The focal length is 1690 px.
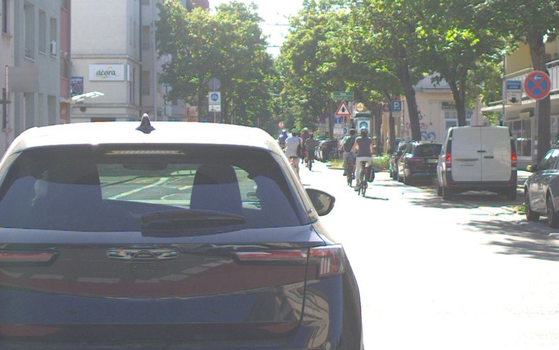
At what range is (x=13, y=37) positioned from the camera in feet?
162

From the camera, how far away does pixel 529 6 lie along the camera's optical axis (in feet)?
114

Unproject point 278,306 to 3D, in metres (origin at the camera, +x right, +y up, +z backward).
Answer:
(0.00, -0.49, -6.38)

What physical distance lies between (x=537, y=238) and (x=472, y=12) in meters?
9.17

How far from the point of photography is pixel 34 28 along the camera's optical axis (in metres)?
52.8

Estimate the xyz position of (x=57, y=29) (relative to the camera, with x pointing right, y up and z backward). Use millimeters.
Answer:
(-7726, 5015, -58864)

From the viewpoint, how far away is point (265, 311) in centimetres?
658

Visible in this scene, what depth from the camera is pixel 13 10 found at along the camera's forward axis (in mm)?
49052

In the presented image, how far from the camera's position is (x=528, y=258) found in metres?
22.6

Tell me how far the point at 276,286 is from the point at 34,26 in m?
47.2

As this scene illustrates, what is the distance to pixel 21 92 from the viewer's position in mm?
49957

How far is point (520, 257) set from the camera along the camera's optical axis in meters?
22.7

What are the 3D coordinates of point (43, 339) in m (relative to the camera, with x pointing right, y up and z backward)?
(-0.88, -0.61, -6.34)

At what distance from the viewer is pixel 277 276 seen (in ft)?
21.2
